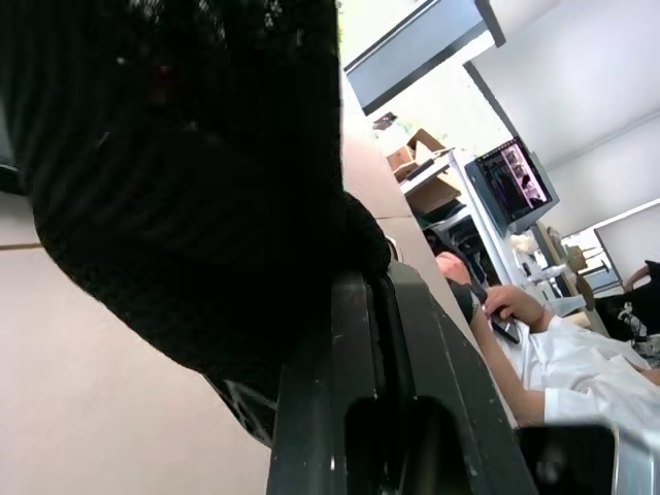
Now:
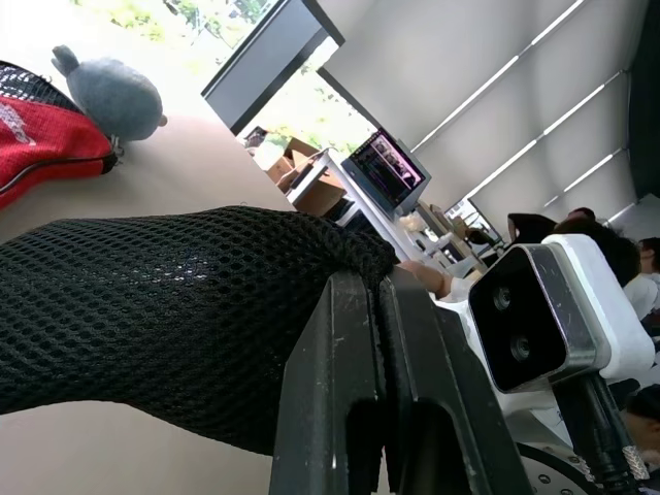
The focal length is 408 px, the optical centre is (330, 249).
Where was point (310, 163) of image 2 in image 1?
[433, 158]
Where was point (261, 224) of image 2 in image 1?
moved
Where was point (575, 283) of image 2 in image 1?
out of view
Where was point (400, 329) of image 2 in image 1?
on the gripper
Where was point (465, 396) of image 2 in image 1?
on the gripper
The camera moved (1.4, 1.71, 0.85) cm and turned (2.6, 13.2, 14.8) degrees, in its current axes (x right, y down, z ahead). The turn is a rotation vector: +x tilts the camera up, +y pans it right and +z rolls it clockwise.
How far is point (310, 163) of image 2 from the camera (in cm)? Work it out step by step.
Match in image 1: (433, 158)
Lens distortion: small
Corrected for the turn = (433, 158) rotated by (-2.6, -13.2, -14.8) degrees = (314, 168)
Shift in y = 168 - 163 = 5 px, too small to triangulate
Estimated depth: about 150.9 cm
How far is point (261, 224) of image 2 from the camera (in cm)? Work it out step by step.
Match in image 1: it moved, so can't triangulate
Estimated depth: about 11.4 cm
